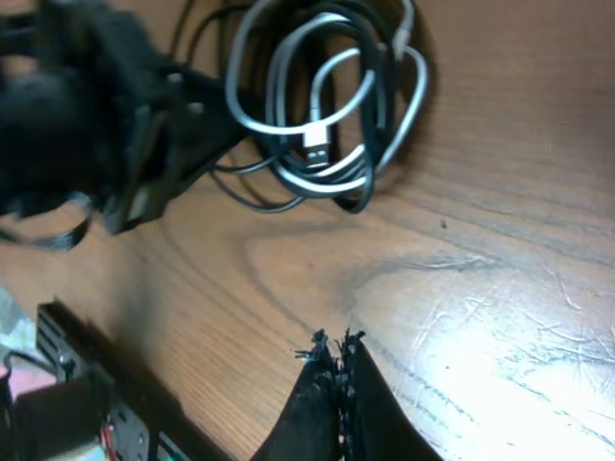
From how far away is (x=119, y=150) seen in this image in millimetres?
182

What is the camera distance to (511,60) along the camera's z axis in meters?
0.17

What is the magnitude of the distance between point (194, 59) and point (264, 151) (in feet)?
0.43

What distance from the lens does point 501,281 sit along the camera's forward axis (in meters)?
0.18

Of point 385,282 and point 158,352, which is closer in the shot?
point 385,282

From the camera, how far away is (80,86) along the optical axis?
177 mm

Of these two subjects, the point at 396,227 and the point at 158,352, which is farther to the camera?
the point at 158,352

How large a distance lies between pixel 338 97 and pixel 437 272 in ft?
0.37

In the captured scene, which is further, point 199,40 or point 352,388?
point 199,40

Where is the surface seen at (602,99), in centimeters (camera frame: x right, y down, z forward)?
(11.3, -5.0, 15.4)

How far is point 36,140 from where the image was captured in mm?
163

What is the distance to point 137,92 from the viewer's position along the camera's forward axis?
16.4cm

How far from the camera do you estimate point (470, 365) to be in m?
0.19

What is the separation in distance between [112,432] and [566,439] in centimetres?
36.5

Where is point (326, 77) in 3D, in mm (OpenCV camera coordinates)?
(11, -88, 239)

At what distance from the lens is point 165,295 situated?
1.214 ft

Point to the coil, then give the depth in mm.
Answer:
(327, 109), 241 mm

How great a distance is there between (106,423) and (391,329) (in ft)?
1.00
